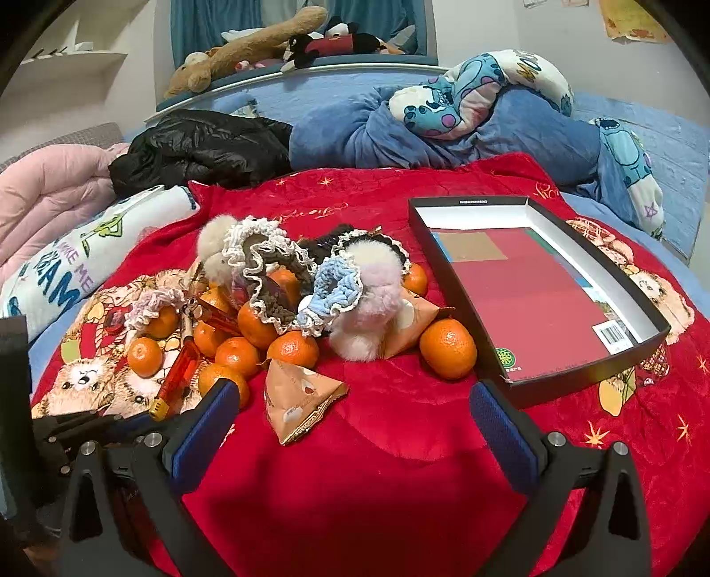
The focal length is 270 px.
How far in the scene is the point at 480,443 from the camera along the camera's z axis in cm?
13.6

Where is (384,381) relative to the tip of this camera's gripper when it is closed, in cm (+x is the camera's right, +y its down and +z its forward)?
(1.9, 1.7, 4.9)

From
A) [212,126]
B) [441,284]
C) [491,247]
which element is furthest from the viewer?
[212,126]

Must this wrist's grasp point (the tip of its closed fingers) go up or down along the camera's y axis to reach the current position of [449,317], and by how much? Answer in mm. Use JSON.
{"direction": "up", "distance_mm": 26}

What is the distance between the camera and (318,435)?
0.148 m

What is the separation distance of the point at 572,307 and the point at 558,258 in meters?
0.098

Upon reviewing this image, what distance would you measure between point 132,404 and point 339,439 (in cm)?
18.5

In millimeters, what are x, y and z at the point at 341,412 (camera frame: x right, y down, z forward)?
(-7, 69, 159)

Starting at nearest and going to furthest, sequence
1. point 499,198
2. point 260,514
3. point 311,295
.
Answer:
point 260,514, point 311,295, point 499,198

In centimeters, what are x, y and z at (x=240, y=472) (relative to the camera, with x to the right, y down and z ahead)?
(-6.9, 10.4, 13.3)

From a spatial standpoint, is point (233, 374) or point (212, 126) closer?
point (233, 374)

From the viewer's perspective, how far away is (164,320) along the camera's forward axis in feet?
0.749

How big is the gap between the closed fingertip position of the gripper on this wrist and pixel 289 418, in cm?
5.3

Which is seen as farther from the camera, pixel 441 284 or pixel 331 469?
pixel 441 284

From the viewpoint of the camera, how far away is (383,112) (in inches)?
24.51

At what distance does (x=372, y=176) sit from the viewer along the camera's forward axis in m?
0.566

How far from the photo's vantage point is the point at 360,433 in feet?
0.486

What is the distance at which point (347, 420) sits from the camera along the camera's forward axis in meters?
0.155

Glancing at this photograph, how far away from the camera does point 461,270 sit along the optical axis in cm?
27.0

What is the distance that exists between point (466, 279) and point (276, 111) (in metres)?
1.238

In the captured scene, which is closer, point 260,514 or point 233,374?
point 260,514

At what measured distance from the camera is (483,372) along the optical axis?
6.30 inches

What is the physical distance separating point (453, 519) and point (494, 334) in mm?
143

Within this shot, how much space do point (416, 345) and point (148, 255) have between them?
0.454m

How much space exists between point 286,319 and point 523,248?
11.60 inches

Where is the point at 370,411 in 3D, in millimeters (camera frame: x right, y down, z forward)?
(10, 67, 159)

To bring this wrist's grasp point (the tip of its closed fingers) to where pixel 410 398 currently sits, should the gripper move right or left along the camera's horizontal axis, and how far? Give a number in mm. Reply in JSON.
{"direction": "right", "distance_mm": 35}
